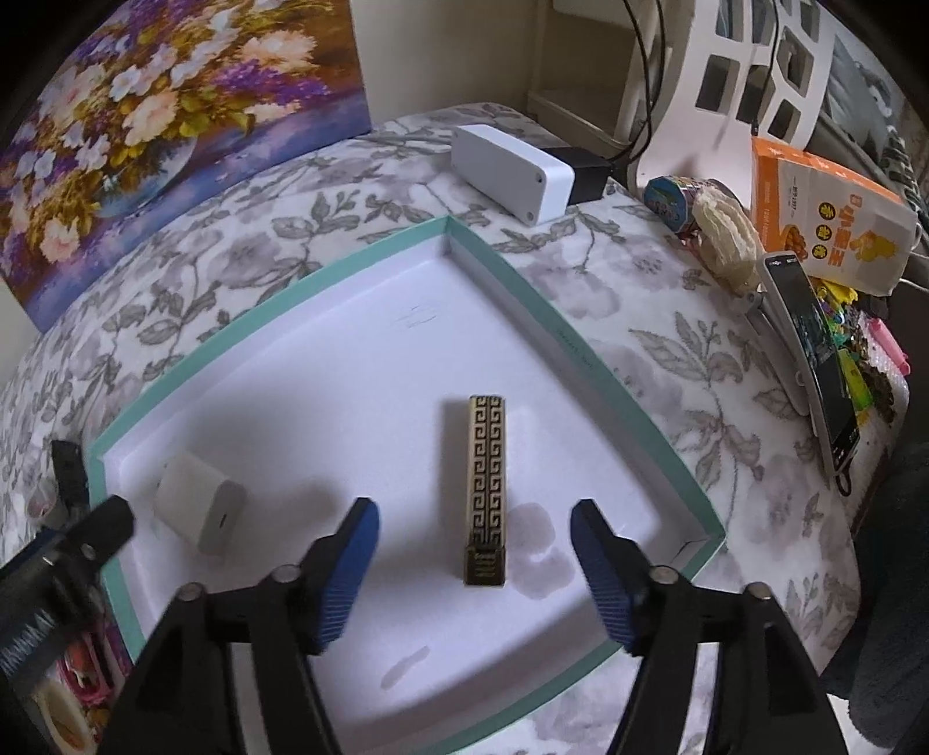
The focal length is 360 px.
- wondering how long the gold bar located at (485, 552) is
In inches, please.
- around 3 in
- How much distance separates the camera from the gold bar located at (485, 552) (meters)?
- The camera is 0.13 m from the gold bar located at (485, 552).
